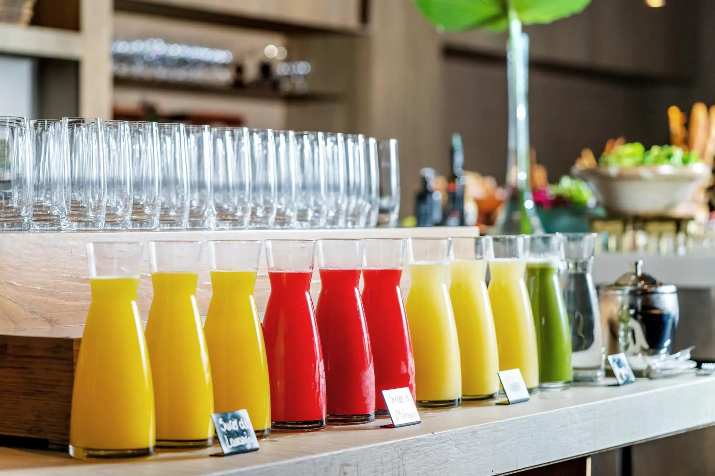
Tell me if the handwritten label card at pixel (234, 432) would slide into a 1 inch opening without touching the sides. no
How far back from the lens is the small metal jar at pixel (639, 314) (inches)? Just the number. 101.2
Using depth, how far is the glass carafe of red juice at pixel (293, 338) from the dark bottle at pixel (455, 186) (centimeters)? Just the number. 259.0
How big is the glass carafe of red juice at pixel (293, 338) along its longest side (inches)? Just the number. 9.7
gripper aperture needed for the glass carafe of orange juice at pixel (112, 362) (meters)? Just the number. 0.085
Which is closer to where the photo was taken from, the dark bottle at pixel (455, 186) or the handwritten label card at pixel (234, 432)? handwritten label card
